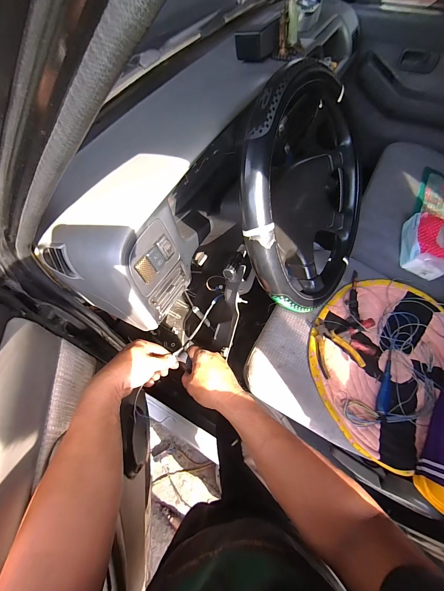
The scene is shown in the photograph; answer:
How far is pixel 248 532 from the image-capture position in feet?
1.203

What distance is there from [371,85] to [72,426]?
4.996 ft

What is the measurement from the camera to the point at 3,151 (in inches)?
7.61

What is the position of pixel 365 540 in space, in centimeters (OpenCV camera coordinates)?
(16.7, 28.6, 30.5)

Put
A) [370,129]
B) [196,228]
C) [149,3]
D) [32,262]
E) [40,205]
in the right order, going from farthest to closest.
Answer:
[370,129]
[196,228]
[32,262]
[40,205]
[149,3]

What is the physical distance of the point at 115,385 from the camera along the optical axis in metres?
0.407

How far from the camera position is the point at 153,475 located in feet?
4.061

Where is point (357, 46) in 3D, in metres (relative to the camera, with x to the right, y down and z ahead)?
(0.508, -0.937, 0.984)

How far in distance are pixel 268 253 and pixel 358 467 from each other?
62.5 centimetres

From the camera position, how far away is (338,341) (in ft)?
2.202

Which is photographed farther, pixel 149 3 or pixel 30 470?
pixel 30 470

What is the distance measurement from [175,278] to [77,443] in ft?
0.902

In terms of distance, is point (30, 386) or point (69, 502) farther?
point (30, 386)

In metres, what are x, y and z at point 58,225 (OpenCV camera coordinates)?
(-0.235, -0.100, 0.376)

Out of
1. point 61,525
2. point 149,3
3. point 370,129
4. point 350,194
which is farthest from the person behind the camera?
point 370,129

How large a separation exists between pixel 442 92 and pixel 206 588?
160.7 centimetres

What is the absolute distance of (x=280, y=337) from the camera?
0.696 metres

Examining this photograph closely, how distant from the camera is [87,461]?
13.03 inches

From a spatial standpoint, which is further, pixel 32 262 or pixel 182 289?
pixel 182 289

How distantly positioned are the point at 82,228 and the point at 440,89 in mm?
1438

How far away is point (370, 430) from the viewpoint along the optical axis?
24.34 inches

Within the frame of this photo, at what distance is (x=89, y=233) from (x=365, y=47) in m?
1.342

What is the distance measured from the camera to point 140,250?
37.1cm
